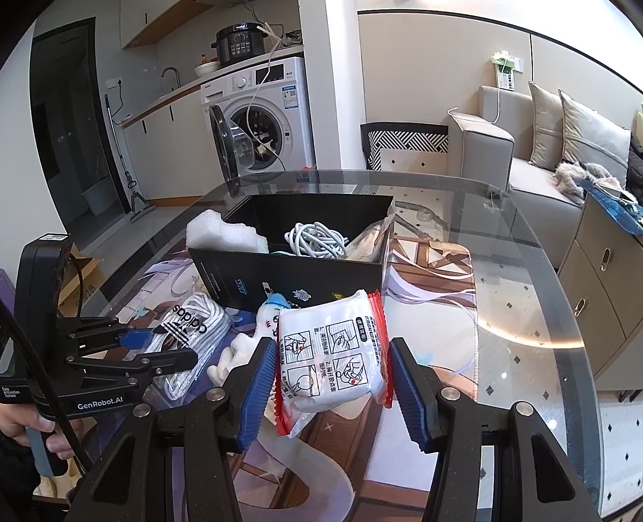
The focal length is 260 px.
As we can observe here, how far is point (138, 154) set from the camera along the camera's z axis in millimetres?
1704

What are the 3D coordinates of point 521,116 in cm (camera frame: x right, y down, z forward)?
(106.2, -81.6, 93.9)

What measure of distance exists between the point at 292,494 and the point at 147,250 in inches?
18.08

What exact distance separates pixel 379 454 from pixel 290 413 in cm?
8.3

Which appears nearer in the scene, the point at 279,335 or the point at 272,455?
the point at 279,335

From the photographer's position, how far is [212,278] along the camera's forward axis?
0.24 metres

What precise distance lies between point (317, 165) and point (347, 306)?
47.83 inches

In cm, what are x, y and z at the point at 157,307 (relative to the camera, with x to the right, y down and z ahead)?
(-20.5, 5.4, 27.7)

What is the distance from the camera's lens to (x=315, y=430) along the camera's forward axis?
0.501ft

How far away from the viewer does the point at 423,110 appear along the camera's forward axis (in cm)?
130.1

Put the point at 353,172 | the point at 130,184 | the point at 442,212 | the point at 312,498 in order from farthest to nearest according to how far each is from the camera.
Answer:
1. the point at 130,184
2. the point at 353,172
3. the point at 442,212
4. the point at 312,498

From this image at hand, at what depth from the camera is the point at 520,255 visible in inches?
11.00

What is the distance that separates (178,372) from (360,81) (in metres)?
1.62

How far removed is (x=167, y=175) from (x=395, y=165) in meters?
1.71

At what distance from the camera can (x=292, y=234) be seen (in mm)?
202

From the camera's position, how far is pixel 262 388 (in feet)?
0.29

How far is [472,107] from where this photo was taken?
1145 millimetres

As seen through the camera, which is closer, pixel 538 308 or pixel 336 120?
pixel 538 308

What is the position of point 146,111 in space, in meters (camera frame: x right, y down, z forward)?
(-1.330, -1.159, 1.414)

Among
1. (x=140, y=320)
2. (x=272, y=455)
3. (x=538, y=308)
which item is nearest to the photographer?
(x=272, y=455)

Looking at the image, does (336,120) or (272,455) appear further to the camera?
(336,120)

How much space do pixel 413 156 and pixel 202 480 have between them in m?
1.73

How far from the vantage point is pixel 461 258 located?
0.28 metres
